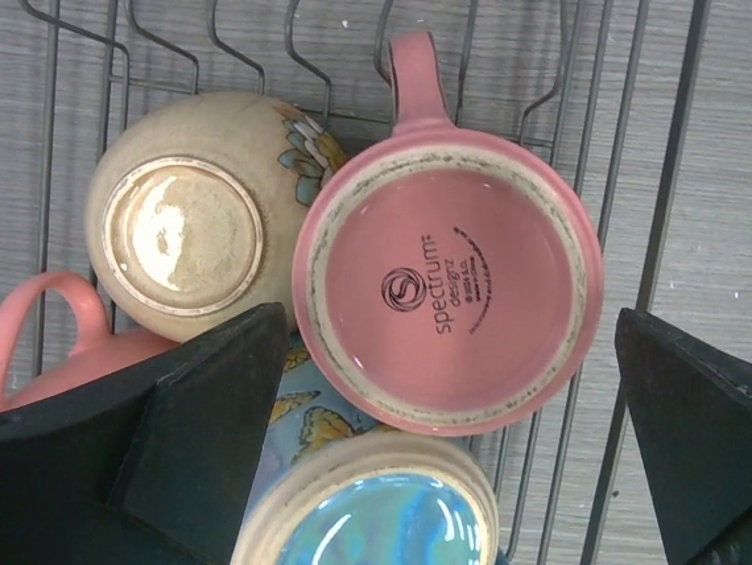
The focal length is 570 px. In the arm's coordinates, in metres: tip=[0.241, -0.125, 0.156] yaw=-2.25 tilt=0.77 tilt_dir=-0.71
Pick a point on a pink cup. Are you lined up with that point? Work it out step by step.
Pink cup: pixel (449, 260)
Spot straight below the gripper: (446, 314)
Gap right in the image ≈ 0.000 m
Gap up in the image ≈ 0.016 m
Image right, in the arm's axes = (cos(yaw), sin(yaw)) = (cos(-2.25), sin(-2.25)) = (-0.628, -0.778)
Image up, in the arm's axes = (-sin(yaw), cos(yaw)) = (0.778, -0.628)
Move = gap right × image right + gap up × image up = 0.000 × (-0.628, -0.778) + 0.016 × (0.778, -0.628) = (0.012, -0.010) m
New position = tip + move = (0.241, -0.125) + (0.012, -0.010) = (0.253, -0.135) m
Length of the move = √(0.012² + (-0.010)²) = 0.016 m
Lined up (within 0.02 m)? 0.016 < 0.02, so yes
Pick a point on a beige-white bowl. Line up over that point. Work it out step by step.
Beige-white bowl: pixel (213, 174)
Spot straight below the gripper: (446, 314)
Gap right in the image ≈ -0.082 m
Gap up in the image ≈ 0.039 m
Image right, in the arm's axes = (cos(yaw), sin(yaw)) = (cos(-2.25), sin(-2.25)) = (-0.628, -0.778)
Image up, in the arm's axes = (-sin(yaw), cos(yaw)) = (0.778, -0.628)
Move = gap right × image right + gap up × image up = -0.082 × (-0.628, -0.778) + 0.039 × (0.778, -0.628) = (0.082, 0.039) m
New position = tip + move = (0.241, -0.125) + (0.082, 0.039) = (0.323, -0.086) m
Length of the move = √(0.082² + 0.039²) = 0.091 m
Lined up to begin with (within 0.02 m)? 0.091 ≥ 0.02, so no
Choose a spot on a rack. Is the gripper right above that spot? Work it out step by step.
Rack: pixel (131, 50)
Spot straight below the gripper: (446, 314)
Gap right in the image ≈ -0.154 m
Gap up in the image ≈ 0.103 m
Image right, in the arm's axes = (cos(yaw), sin(yaw)) = (cos(-2.25), sin(-2.25)) = (-0.628, -0.778)
Image up, in the arm's axes = (-sin(yaw), cos(yaw)) = (0.778, -0.628)
Move = gap right × image right + gap up × image up = -0.154 × (-0.628, -0.778) + 0.103 × (0.778, -0.628) = (0.177, 0.055) m
New position = tip + move = (0.241, -0.125) + (0.177, 0.055) = (0.418, -0.070) m
Length of the move = √(0.177² + 0.055²) = 0.185 m
Lined up (within 0.02 m)? 0.185 ≥ 0.02, so no
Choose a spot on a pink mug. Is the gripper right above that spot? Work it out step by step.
Pink mug: pixel (103, 353)
Spot straight below the gripper: (446, 314)
Gap right in the image ≈ -0.143 m
Gap up in the image ≈ -0.033 m
Image right, in the arm's axes = (cos(yaw), sin(yaw)) = (cos(-2.25), sin(-2.25)) = (-0.628, -0.778)
Image up, in the arm's axes = (-sin(yaw), cos(yaw)) = (0.778, -0.628)
Move = gap right × image right + gap up × image up = -0.143 × (-0.628, -0.778) + (-0.033) × (0.778, -0.628) = (0.064, 0.132) m
New position = tip + move = (0.241, -0.125) + (0.064, 0.132) = (0.305, 0.007) m
Length of the move = √(0.064² + 0.132²) = 0.147 m
Lined up (within 0.02 m)? 0.147 ≥ 0.02, so no
